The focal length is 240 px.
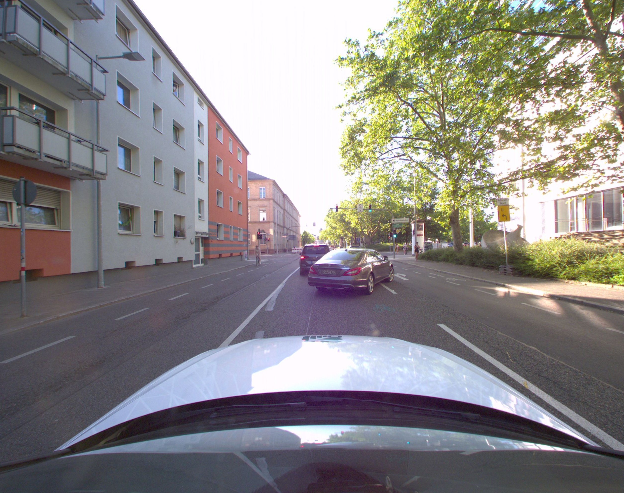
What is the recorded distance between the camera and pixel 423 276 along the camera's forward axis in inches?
460

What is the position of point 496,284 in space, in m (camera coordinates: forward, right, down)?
(9.21, 7.15, 1.45)

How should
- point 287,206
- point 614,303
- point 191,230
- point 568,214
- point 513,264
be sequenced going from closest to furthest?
1. point 614,303
2. point 513,264
3. point 191,230
4. point 568,214
5. point 287,206

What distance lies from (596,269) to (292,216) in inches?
2558

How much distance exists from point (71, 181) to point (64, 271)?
2.99m

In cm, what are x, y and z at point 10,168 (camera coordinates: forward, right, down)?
(691, -832, -214)

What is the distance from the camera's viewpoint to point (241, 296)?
7.71m

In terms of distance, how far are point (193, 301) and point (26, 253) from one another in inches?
196

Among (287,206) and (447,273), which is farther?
(287,206)

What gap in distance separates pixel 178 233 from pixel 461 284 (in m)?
14.8

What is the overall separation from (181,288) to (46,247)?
4045mm

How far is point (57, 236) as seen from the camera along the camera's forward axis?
8041 mm

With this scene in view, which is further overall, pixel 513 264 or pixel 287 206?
pixel 287 206

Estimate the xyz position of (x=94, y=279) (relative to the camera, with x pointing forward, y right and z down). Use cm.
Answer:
(950, -829, 124)

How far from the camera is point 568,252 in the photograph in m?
8.78

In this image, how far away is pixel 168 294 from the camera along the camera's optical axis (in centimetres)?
862

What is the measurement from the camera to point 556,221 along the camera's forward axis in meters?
22.0

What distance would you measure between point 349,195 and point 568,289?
137 feet

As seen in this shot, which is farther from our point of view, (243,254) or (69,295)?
(243,254)

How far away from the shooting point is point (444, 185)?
15569mm

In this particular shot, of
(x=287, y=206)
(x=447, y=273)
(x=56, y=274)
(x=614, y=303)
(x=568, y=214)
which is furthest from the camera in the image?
(x=287, y=206)

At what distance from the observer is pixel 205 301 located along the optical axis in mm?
7166

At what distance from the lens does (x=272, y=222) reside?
44709 mm
